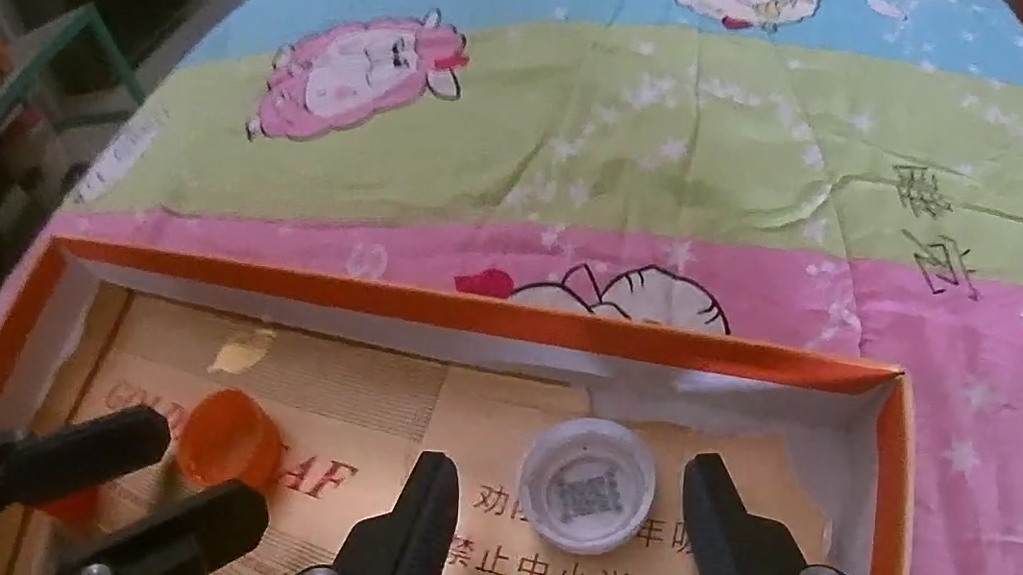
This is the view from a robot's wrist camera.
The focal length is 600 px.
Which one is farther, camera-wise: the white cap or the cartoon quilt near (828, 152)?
The cartoon quilt.

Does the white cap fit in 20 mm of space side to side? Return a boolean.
False

